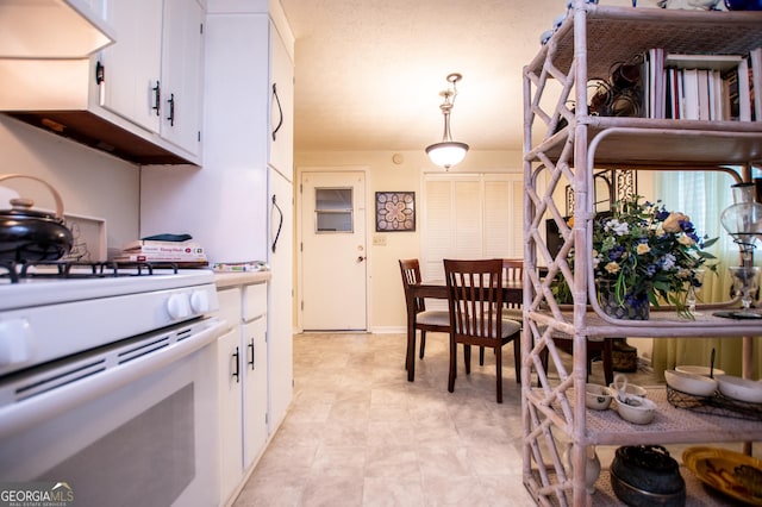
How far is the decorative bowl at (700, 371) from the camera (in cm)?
135.5
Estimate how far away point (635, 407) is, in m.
1.10
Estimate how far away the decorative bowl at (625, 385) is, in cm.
125.1
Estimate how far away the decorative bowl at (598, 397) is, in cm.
119.8
